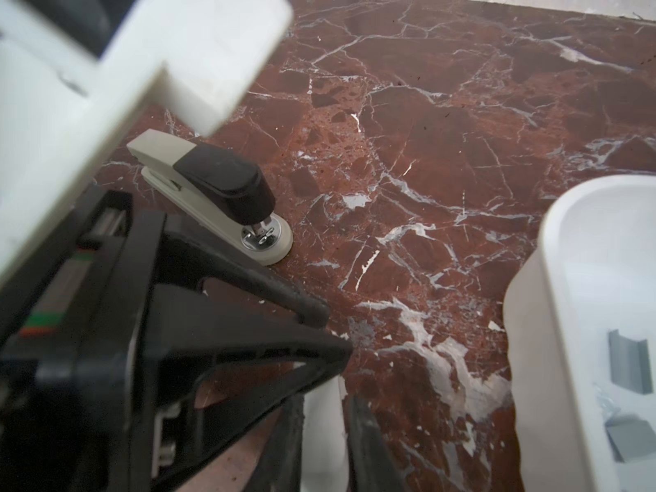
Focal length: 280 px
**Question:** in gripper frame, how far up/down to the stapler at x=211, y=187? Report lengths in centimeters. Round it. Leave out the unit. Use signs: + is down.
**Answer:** -5

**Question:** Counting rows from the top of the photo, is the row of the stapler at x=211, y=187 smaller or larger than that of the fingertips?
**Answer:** smaller

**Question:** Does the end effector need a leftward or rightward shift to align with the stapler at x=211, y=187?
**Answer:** left

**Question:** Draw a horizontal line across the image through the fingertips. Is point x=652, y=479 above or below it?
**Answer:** below

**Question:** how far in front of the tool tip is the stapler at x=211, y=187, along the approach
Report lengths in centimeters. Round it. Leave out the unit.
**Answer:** 9

